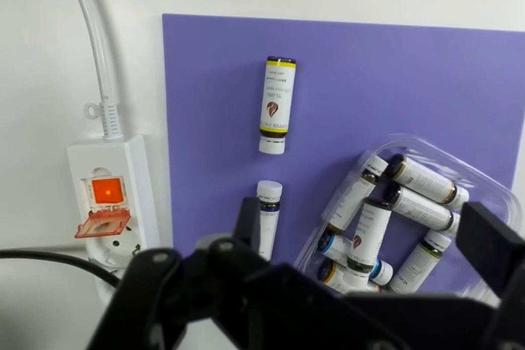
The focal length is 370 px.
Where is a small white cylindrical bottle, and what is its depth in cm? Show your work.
Pixel: (412, 174)
Edge pixels: (421, 194), (433, 171)
Apparent size = √((433 − 421)² + (194 − 171)²) = 26 px
Physical size ≈ 2.3 cm
Depth = focal length × physical size ÷ apparent size = 370 × 2.3 ÷ 26 = 32.7 cm
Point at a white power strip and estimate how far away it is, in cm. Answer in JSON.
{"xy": [103, 160], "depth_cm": 28.1}
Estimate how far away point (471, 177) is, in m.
0.35
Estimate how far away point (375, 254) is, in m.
0.34
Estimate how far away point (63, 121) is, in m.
0.31
